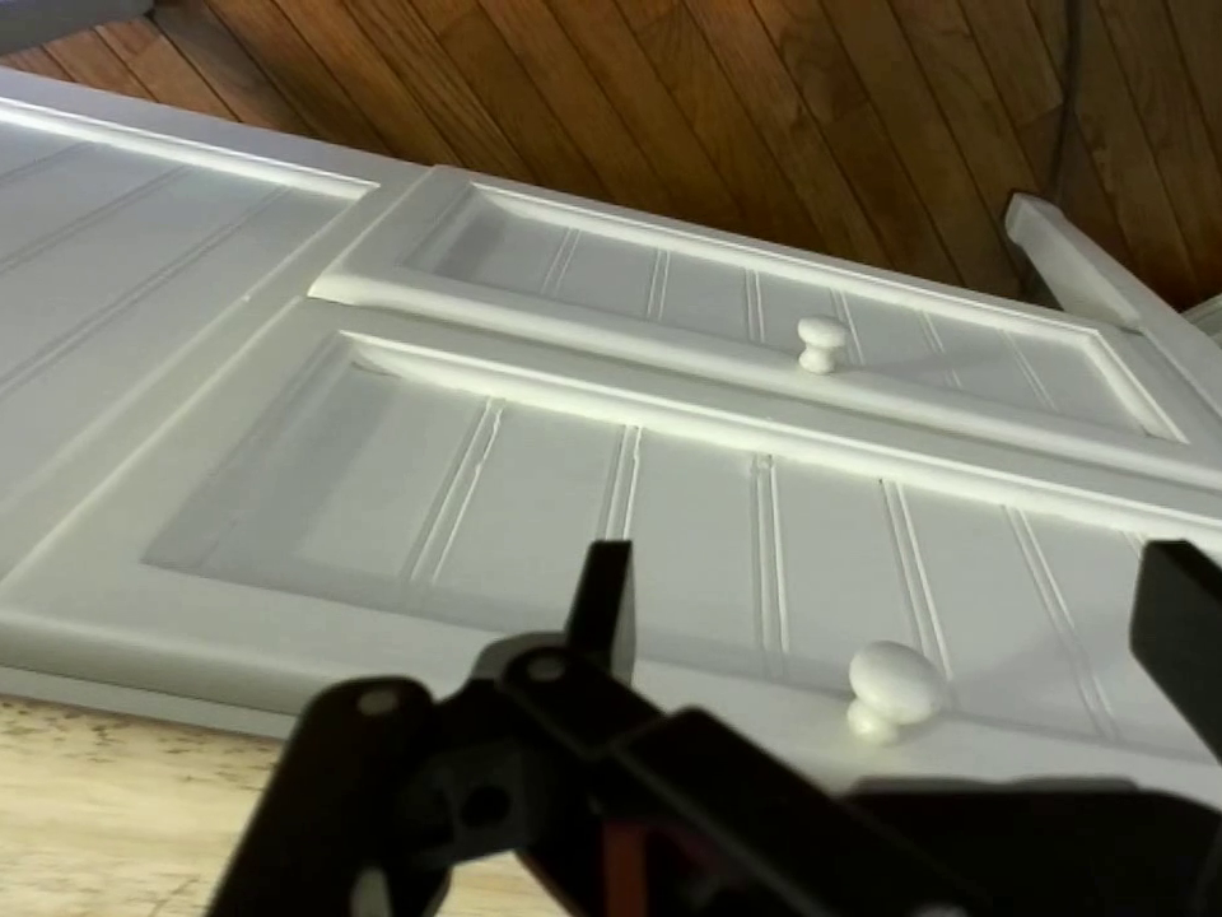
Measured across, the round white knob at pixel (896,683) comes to 2.7cm.
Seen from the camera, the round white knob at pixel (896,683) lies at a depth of 24.9cm.
